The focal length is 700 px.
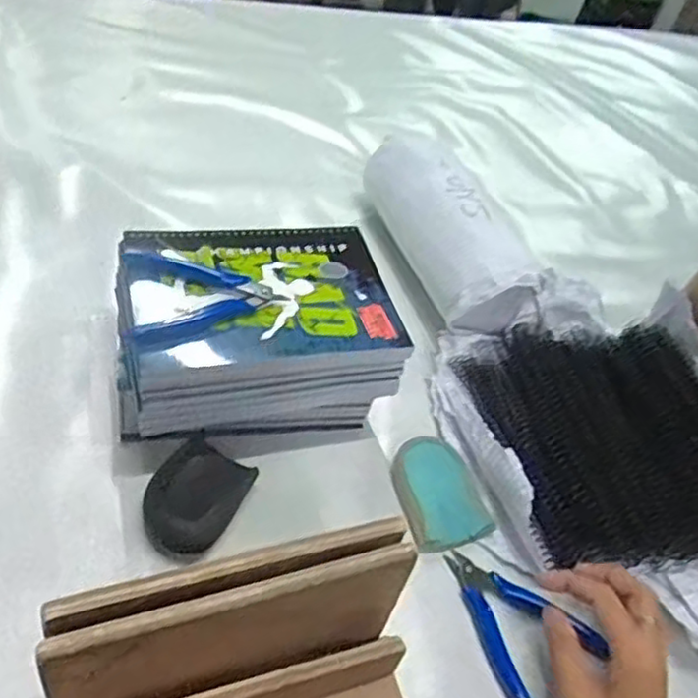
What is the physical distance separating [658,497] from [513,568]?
13.6 cm

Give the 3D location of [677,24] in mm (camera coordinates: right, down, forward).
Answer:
(845, -836, 1870)

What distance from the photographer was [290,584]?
1.196 ft

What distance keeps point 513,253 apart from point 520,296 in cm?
4.5

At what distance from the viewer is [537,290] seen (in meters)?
0.661

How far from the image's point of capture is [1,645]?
412 millimetres

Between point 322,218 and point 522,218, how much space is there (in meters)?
0.248

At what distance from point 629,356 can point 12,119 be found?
0.699 m

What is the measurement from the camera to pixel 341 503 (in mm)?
538

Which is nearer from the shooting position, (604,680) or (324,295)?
(604,680)

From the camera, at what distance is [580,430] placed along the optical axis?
59.5 centimetres

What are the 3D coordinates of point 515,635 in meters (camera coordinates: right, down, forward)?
(0.114, 0.196, 0.483)

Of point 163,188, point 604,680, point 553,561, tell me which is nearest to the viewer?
point 604,680

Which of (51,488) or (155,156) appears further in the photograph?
(155,156)

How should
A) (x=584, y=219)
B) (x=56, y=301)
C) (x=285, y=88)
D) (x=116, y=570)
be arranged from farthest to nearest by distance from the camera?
(x=285, y=88)
(x=584, y=219)
(x=56, y=301)
(x=116, y=570)

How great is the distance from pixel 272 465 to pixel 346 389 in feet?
0.270

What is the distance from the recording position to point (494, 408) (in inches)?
24.03

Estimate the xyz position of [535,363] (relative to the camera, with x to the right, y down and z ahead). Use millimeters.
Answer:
(167, 13, 642)

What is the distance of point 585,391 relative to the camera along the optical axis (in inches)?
24.41

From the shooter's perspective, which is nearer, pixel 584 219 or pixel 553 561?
pixel 553 561

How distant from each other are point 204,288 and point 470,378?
255mm

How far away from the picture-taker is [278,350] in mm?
495

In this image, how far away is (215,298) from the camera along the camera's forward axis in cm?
51.1
